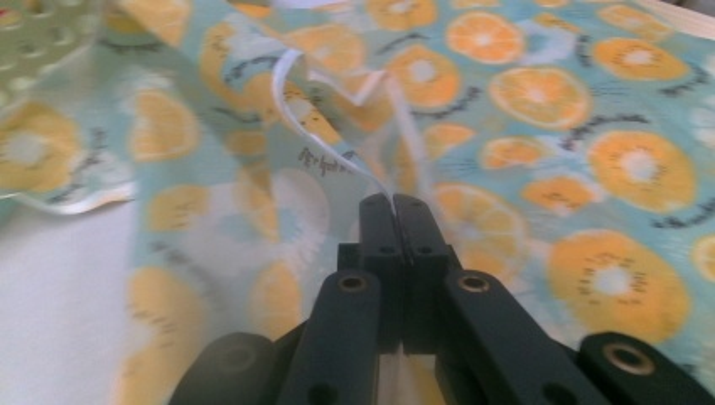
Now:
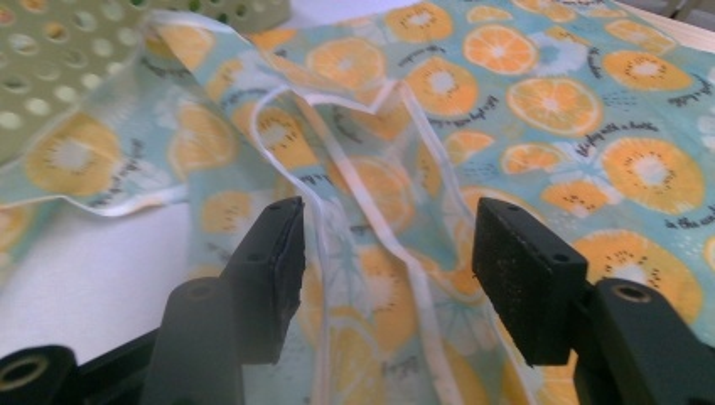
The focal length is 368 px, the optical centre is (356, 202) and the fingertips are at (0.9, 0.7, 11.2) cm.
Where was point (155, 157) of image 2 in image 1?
[117, 148]
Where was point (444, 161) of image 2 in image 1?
[423, 156]
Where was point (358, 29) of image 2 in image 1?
[337, 15]
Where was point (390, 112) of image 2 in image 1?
[374, 102]
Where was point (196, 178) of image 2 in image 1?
[147, 171]
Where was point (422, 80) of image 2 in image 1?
[401, 69]
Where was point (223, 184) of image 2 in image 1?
[177, 178]
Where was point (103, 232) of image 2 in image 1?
[60, 231]
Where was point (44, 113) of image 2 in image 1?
out of view
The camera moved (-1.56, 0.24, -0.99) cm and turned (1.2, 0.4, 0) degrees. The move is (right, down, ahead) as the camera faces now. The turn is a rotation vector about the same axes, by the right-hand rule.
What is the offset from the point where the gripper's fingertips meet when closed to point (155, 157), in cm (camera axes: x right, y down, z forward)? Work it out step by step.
In image 1: (117, 148)
Lens distortion: small
Without the rotation = (117, 148) rotated by (-1.2, -0.4, 0) degrees = (114, 156)
Disparity in x = 114 - 155 = -41 px
Pixels from centre = 114 - 356 = -242 px
Depth = (focal length × move right - pixels from centre × move ahead) / disparity = (368 × (-1.56) - (-242) × (-0.99)) / (-41) = (-574.08 - 239.58) / (-41) = -813.66 / (-41) = 19.8 cm
Right of the camera = (x - centre x) × depth / focal length = (155 - 356) × 19.8 / 368 = -10.8 cm
Down from the camera = (y - centre y) × depth / focal length = (157 - 202) × 19.8 / 368 = -2.4 cm
From the fingertips = (right, down, depth) - fingertips = (-10.8, -2.4, 19.8) - (0.9, 0.7, 11.2) = (-11.7, -3.1, 8.6) cm
Would closing now pinch that exact spot? no
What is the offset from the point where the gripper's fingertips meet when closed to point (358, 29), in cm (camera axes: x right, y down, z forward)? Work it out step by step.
In image 1: (337, 15)
Lens distortion: small
Without the rotation = (337, 15) rotated by (-1.2, -0.4, 0) degrees = (335, 25)
Disparity in x = 335 - 358 = -23 px
Pixels from centre = 335 - 356 = -21 px
Depth = (focal length × move right - pixels from centre × move ahead) / disparity = (368 × (-1.56) - (-21) × (-0.99)) / (-23) = (-574.08 - 20.79) / (-23) = -594.87 / (-23) = 25.9 cm
Right of the camera = (x - centre x) × depth / focal length = (358 - 356) × 25.9 / 368 = 0.1 cm
Down from the camera = (y - centre y) × depth / focal length = (29 - 202) × 25.9 / 368 = -12.2 cm
From the fingertips = (right, down, depth) - fingertips = (0.1, -12.2, 25.9) - (0.9, 0.7, 11.2) = (-0.8, -12.9, 14.7) cm
Would closing now pinch that exact spot? no
